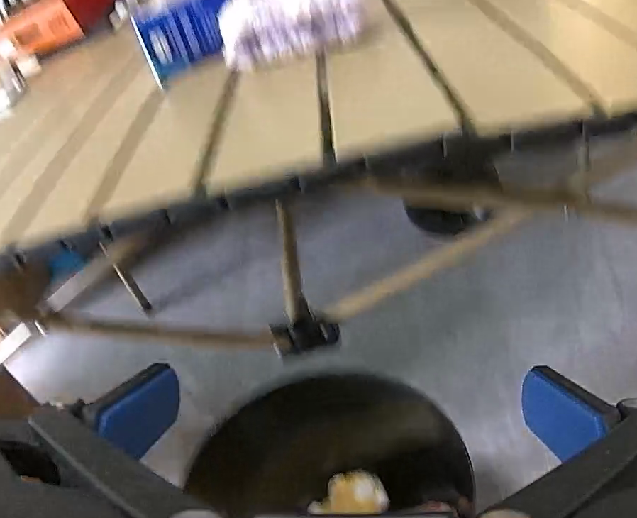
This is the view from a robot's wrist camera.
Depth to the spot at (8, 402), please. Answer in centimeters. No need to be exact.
67 centimeters
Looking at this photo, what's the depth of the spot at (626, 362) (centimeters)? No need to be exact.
62 centimeters
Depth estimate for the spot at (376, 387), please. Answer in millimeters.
410 millimeters
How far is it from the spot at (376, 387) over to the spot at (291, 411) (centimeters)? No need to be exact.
8 centimeters
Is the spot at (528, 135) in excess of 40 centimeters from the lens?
nope
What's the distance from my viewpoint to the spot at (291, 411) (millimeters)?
444 millimeters
